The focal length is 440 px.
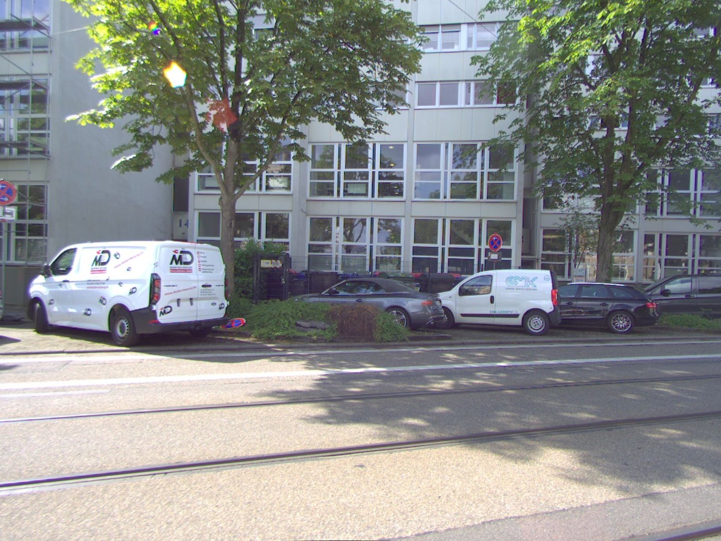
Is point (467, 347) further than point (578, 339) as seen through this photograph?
No

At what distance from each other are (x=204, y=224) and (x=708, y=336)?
21760 mm

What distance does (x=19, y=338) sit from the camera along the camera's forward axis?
8262 millimetres

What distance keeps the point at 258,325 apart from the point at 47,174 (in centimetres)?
1165

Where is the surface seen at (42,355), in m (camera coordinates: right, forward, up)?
(-4.93, 6.70, -1.27)

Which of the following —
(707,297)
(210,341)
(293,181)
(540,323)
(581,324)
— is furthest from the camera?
(293,181)

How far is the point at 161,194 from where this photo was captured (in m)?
22.7

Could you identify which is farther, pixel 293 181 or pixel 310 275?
pixel 293 181

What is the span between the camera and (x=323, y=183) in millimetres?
28235

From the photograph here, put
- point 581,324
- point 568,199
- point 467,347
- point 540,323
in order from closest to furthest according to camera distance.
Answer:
point 467,347 → point 540,323 → point 581,324 → point 568,199

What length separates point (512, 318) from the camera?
1208cm

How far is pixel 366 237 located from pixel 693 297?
45.1 ft

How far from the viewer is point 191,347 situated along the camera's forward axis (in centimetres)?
823

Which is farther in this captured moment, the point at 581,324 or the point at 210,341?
the point at 581,324

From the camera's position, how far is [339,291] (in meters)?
11.9

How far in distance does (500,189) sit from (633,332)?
11964mm

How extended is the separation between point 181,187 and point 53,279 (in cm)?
1813

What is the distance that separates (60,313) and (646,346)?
12449 millimetres

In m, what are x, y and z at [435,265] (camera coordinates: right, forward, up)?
(3.85, 22.88, 0.26)

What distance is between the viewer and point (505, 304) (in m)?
12.1

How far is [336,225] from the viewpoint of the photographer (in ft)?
76.3

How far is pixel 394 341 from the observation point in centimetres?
951

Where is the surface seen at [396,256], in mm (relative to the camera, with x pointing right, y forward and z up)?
(1850, 23073, 684)
